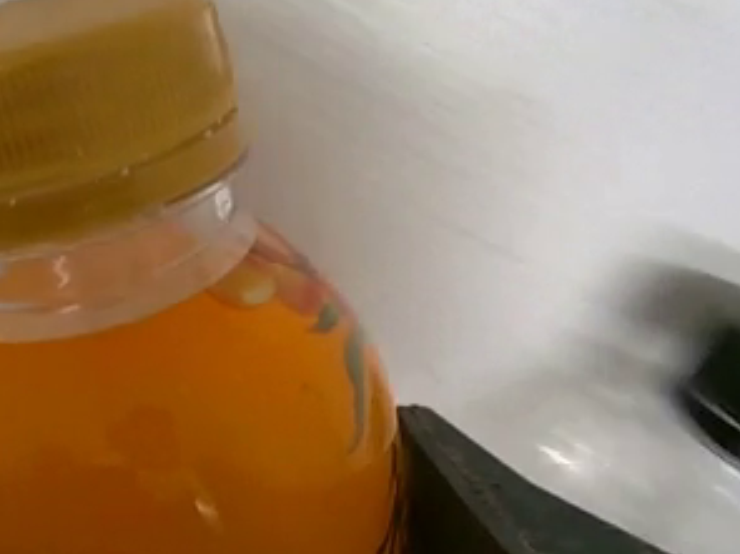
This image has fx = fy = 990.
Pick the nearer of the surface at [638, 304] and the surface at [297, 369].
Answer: The surface at [297, 369] sits closer.
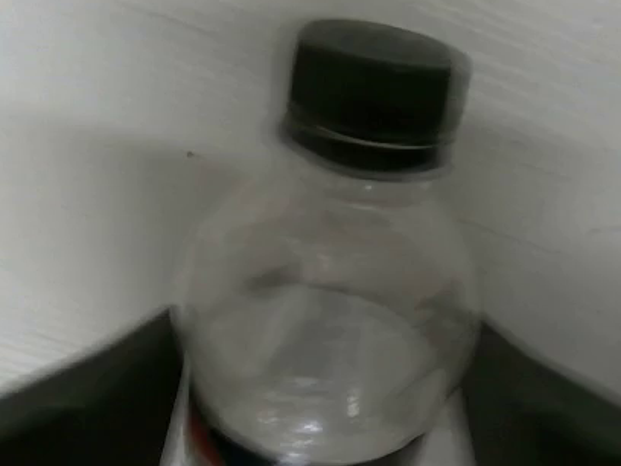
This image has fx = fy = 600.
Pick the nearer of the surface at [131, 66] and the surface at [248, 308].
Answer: The surface at [248, 308] sits closer.
